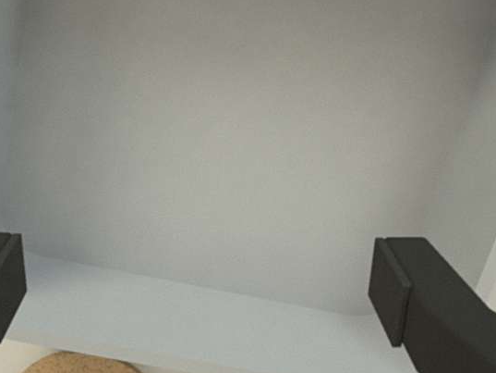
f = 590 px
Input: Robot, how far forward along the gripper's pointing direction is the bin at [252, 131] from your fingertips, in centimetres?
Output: 17.2 cm
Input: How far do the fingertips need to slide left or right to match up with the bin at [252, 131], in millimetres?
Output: 25 mm right
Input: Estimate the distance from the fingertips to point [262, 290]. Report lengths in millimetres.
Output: 206 mm
